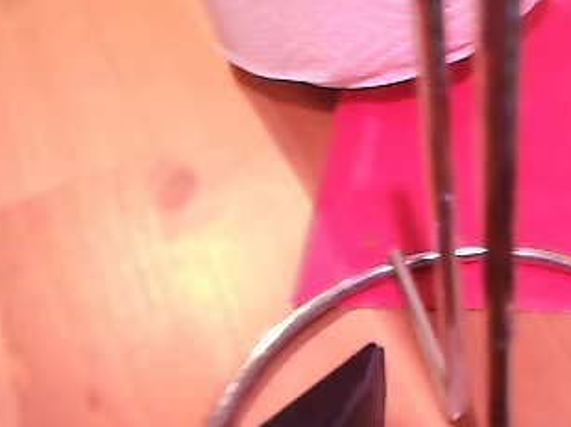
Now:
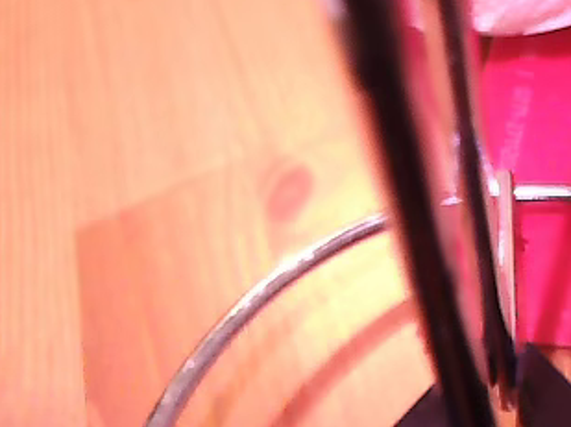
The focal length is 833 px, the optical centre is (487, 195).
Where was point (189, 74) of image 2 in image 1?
[74, 85]
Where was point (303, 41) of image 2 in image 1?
[182, 64]
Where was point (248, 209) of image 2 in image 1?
[142, 203]
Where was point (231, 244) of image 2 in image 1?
[129, 231]
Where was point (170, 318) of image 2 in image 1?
[78, 289]
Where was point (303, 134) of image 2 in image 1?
[187, 143]
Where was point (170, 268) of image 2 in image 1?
[74, 249]
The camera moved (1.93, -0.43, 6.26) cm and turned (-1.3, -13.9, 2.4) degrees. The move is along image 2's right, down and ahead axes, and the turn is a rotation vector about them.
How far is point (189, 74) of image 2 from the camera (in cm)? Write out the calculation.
Match in image 1: (74, 85)
Lens distortion: small
Corrected for the turn = (74, 85) rotated by (1.3, 13.9, -2.4) degrees = (298, 88)
Parallax in x = 298 - 189 = 109 px
Pixels from centre = 298 - 487 = -189 px
Depth = (focal length * move right - pixels from centre * move ahead) / parallax = (833 * 1.93 - (-189) * 6.26) / 109 = (1607.69 - (-1183.14)) / 109 = 2790.83 / 109 = 25.6 cm
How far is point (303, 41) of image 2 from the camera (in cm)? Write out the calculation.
Match in image 1: (182, 64)
Lens distortion: small
Corrected for the turn = (182, 64) rotated by (1.3, 13.9, -2.4) degrees = (390, 61)
Parallax in x = 390 - 303 = 87 px
Pixels from centre = 390 - 487 = -97 px
Depth = (focal length * move right - pixels from centre * move ahead) / parallax = (833 * 1.93 - (-97) * 6.26) / 87 = (1607.69 - (-607.22)) / 87 = 2214.91 / 87 = 25.5 cm
